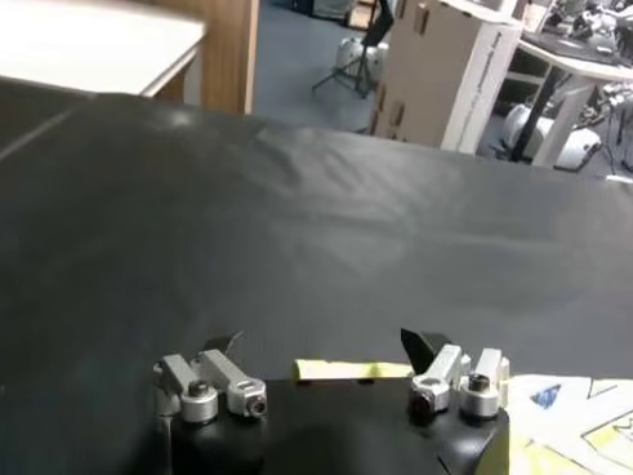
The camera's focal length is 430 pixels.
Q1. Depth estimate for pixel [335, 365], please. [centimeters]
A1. It's roughly 23.0 centimeters from the lens.

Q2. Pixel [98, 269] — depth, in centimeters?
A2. I'd say 27.1 centimeters.

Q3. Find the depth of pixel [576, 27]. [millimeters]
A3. 2335 millimeters, roughly.

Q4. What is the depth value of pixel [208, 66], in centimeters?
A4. The depth is 102.8 centimeters.

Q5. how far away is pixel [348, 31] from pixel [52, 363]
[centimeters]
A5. Just about 582.9 centimeters.

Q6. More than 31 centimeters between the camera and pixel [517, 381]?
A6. no

